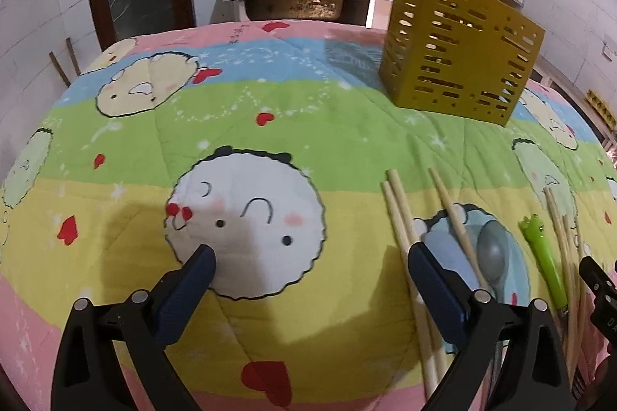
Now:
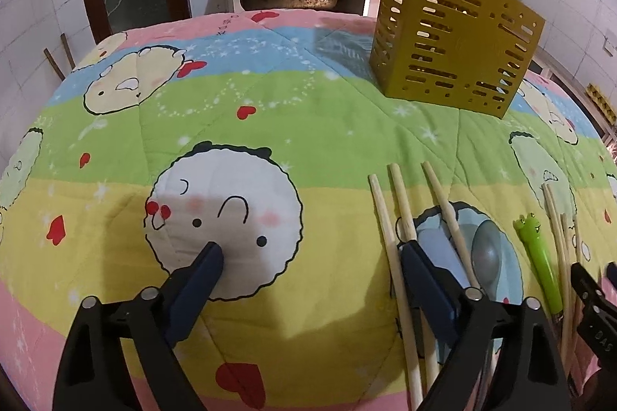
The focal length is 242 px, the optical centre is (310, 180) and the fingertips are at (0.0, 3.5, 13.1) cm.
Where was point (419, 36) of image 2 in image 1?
[428, 48]
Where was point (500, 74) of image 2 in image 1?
[503, 84]
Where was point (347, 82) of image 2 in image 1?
[359, 91]
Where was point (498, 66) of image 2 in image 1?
[501, 76]
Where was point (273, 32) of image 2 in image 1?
[285, 42]
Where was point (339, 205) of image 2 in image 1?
[357, 207]
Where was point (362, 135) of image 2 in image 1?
[376, 142]
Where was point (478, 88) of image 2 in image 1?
[482, 98]
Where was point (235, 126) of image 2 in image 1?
[254, 132]
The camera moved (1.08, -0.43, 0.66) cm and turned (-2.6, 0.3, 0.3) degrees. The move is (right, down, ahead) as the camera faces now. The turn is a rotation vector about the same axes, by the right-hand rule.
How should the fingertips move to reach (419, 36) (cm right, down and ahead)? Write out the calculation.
In image 1: (428, 48)
Lens distortion: too large to triangulate
Depth by eye ≈ 14.9 cm
Right of the camera ≈ 8.4 cm
Down from the camera ≈ -11.1 cm
Offset = (right, down, depth) - fingertips = (8.4, -11.1, 14.9) - (0.0, 3.5, 13.1) = (8.4, -14.6, 1.8) cm
Between the fingers? no
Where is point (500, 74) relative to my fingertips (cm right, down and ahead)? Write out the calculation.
In image 1: (503, 84)
Lens distortion: too large to triangulate
Depth by eye ≈ 16.1 cm
Right of the camera ≈ 18.2 cm
Down from the camera ≈ -10.1 cm
Offset = (right, down, depth) - fingertips = (18.2, -10.1, 16.1) - (0.0, 3.5, 13.1) = (18.2, -13.6, 3.0) cm
Between the fingers? no
